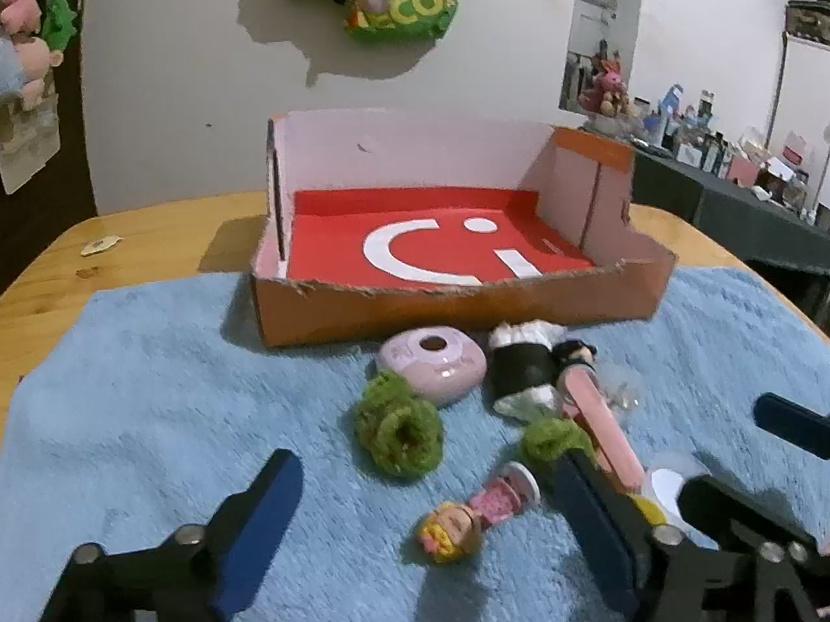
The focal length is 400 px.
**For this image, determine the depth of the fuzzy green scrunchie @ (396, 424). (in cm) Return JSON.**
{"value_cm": 15.3}

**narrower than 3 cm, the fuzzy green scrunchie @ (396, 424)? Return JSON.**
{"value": false}

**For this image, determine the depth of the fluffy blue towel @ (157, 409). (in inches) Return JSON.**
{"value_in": 6.7}

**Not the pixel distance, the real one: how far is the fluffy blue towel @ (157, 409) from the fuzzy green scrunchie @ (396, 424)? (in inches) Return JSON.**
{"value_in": 5.1}

